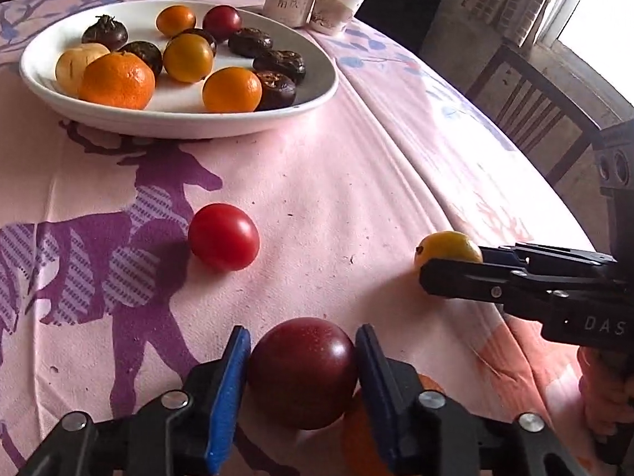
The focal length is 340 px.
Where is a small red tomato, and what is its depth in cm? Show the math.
Pixel: (223, 236)
Edge pixels: (195, 213), (252, 262)
Size in the image = √((252 − 195)² + (262 − 213)²) = 75 px
Physical size ≈ 3.2 cm
Depth = focal length × physical size / size in the image = 340 × 3.2 / 75 = 14.5 cm
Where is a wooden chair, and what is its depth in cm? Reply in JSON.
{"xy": [539, 121], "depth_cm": 70.6}
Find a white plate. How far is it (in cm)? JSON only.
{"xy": [306, 107], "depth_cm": 19.2}
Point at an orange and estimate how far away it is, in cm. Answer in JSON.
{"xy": [362, 449], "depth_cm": 9.8}
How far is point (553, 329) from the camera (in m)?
0.102
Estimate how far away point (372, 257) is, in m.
0.187
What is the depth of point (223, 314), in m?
0.141
